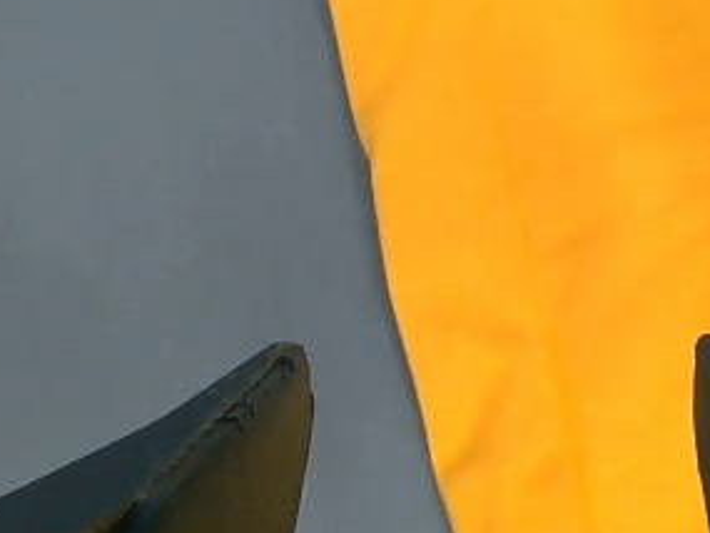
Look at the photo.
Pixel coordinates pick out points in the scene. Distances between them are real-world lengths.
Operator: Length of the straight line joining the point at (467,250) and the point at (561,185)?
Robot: Roughly 3.6 centimetres in a straight line.
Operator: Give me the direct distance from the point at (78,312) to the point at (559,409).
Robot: About 15.5 centimetres.
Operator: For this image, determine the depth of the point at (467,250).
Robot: Around 30.0 centimetres.
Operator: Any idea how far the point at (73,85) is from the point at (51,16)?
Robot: Best guess: 2.4 centimetres.
